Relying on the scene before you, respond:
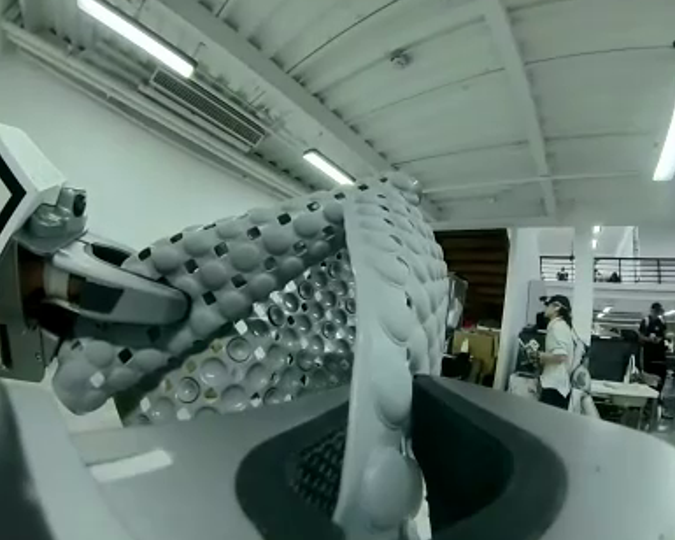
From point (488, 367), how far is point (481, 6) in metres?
3.234

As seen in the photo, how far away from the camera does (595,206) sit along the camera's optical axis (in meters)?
1.966

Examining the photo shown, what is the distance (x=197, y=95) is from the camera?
209.1cm

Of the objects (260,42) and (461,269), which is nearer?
(260,42)

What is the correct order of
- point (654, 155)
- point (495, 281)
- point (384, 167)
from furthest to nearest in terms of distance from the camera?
point (495, 281), point (384, 167), point (654, 155)

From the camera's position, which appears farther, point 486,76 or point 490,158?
point 490,158

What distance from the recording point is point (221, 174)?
312.9cm

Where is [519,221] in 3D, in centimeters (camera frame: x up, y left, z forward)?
(56.6, -213.8, 259.8)

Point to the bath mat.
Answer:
[381,297]

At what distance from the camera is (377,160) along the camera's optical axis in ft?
8.503

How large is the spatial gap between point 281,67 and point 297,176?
6.163 feet

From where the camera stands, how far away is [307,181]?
3731 mm

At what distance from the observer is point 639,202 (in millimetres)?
1559

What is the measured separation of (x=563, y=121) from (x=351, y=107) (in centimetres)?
173.4

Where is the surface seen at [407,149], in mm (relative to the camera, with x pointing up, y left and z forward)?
(1191, -647, 2384)

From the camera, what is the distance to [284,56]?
168.8 centimetres

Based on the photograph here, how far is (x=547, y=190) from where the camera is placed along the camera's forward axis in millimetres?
1912

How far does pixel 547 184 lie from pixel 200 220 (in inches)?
146.46
